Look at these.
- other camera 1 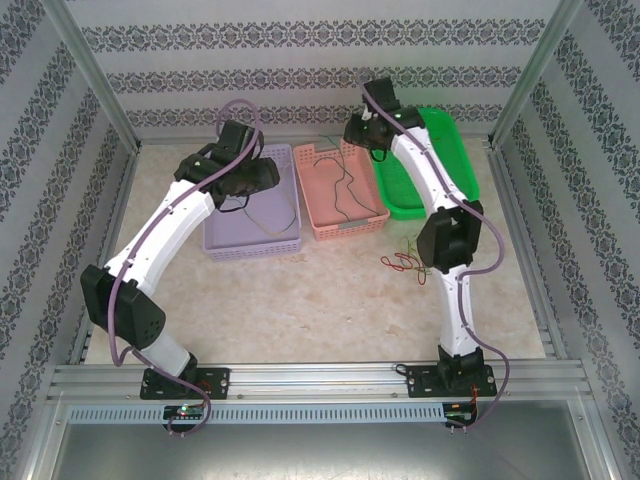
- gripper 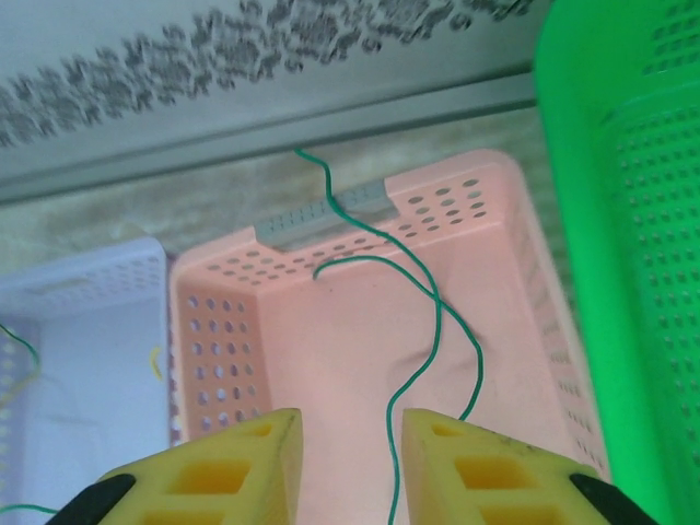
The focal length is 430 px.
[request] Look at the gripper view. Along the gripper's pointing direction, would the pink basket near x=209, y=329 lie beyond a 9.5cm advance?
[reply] Yes.
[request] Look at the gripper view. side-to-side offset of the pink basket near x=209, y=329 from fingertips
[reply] Left by 9.2cm.
